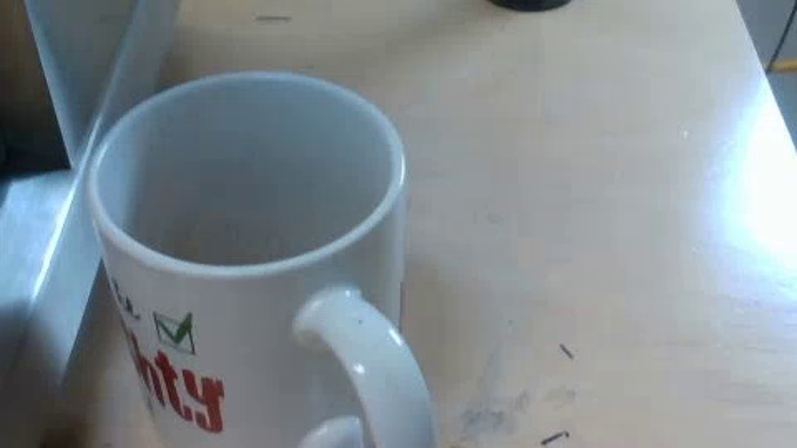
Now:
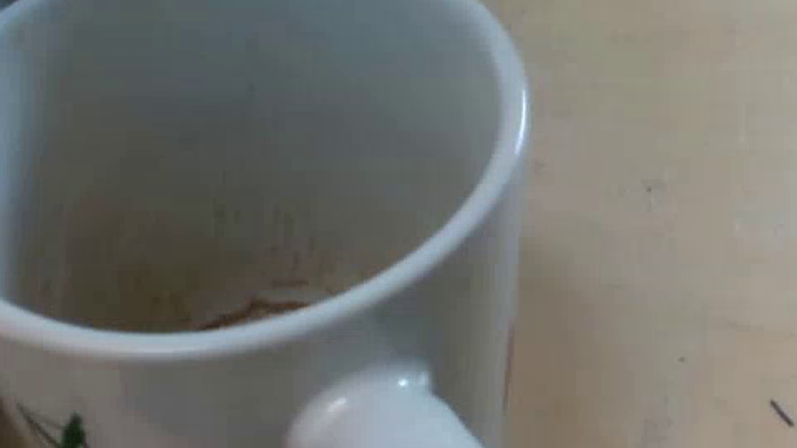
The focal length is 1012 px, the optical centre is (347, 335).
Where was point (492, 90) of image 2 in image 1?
[387, 156]
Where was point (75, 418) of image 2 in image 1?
[188, 316]
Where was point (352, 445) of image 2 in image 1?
[325, 321]
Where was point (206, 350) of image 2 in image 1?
[257, 274]
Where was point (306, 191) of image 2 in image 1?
[282, 217]
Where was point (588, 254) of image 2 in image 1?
[454, 263]
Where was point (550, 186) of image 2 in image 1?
[430, 221]
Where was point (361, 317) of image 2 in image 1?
[328, 260]
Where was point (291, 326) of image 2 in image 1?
[296, 263]
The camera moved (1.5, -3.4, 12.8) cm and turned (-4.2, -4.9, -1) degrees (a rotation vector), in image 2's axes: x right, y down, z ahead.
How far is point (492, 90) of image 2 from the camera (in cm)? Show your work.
Match in image 1: (387, 156)
Lens distortion: small
With the camera's turn undone = (387, 156) rotated by (4.2, 4.9, 1) degrees = (479, 78)
Disparity in x = 479 - 492 = -13 px
Pixels from centre = 479 - 347 = 132 px
Depth = (focal length · move right - pixels from centre · move ahead) / disparity = (1012 · 1.5 - 132 · 12.8) / (-13) = (1518 - 1689.6) / (-13) = -171.6 / (-13) = 13.2 cm
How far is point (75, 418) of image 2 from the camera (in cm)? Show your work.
Match in image 1: (188, 316)
Lens distortion: small
With the camera's turn undone = (188, 316) rotated by (4.2, 4.9, 1) degrees = (276, 240)
Disparity in x = 276 - 75 = 201 px
Pixels from centre = 276 - 347 = -71 px
Depth = (focal length · move right - pixels from centre · move ahead) / disparity = (1012 · 1.5 - (-71) · 12.8) / 201 = (1518 - (-908.8)) / 201 = 2426.8 / 201 = 12.1 cm
